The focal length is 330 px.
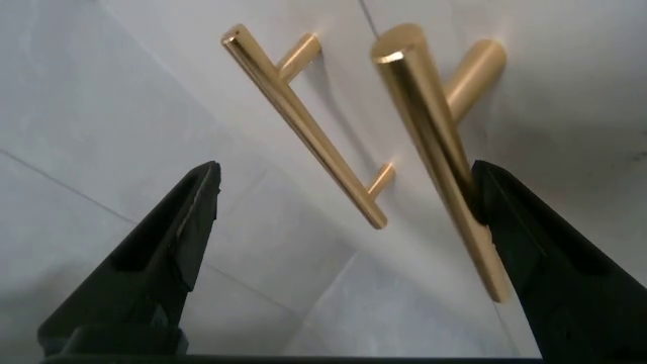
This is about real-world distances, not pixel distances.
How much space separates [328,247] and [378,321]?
0.20 metres

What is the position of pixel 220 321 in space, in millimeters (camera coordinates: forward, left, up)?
(672, 206, -284)

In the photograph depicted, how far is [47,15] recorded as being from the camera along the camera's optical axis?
362 mm

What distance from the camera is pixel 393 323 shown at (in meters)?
0.71

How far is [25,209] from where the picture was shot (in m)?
0.43

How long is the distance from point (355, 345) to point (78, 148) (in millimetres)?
650

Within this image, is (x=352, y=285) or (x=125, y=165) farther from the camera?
(x=352, y=285)

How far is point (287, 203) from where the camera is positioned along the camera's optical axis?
668 millimetres

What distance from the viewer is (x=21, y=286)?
460mm

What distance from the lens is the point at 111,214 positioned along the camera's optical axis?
486 millimetres

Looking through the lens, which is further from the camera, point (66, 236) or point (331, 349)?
point (331, 349)

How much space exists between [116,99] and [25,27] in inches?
4.29

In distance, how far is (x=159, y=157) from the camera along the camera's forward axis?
1.607ft

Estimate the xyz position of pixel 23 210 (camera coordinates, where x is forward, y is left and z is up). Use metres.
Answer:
(0.429, 0.391, -0.037)

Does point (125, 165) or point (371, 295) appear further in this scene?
point (371, 295)

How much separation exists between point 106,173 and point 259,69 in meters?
0.42

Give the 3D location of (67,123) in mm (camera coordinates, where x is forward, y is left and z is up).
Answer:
(412, 321, 74)

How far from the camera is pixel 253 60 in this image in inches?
5.42

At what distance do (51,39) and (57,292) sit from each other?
1.169 feet

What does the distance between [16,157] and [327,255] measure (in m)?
0.58

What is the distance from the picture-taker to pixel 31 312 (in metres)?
0.48
